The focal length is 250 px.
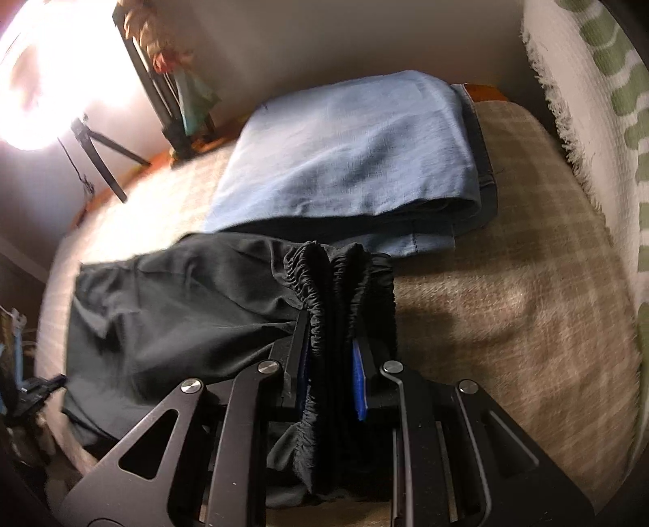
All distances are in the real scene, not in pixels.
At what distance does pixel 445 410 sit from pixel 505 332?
5.26 inches

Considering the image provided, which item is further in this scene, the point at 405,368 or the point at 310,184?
the point at 310,184

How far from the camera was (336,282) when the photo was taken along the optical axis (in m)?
0.11

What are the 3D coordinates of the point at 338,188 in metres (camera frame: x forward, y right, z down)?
(0.183, 0.010, -0.054)

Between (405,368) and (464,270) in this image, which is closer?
(405,368)

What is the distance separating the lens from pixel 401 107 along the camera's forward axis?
0.648ft

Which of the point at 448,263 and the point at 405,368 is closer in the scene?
the point at 405,368

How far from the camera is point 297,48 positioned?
0.27 m

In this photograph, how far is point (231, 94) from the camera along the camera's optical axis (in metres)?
0.32

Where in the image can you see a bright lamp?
(37,81)

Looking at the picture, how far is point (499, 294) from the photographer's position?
6.34 inches

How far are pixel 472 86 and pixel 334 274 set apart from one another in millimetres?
434

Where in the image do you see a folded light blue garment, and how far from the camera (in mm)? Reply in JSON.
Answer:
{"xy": [345, 162], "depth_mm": 192}

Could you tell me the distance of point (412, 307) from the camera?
0.575 ft

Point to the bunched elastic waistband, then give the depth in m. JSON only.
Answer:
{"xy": [325, 276], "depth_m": 0.114}

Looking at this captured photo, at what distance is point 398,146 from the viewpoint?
0.593ft

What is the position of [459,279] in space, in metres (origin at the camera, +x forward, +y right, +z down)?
(0.175, 0.105, 0.015)

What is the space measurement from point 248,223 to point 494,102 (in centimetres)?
39.6

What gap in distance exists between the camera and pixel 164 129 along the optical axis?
275 millimetres

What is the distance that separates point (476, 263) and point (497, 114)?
0.26 metres
